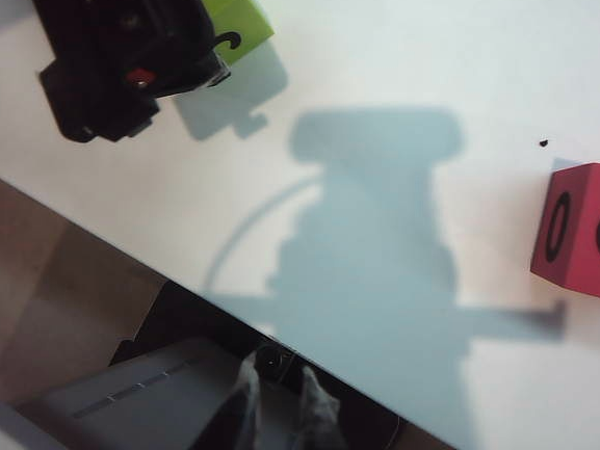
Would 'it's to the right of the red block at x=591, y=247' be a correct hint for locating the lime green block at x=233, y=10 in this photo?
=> No.
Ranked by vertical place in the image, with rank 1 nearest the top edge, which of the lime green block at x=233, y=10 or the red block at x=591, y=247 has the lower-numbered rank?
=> The lime green block.
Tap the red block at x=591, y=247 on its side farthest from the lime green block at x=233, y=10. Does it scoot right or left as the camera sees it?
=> Left.
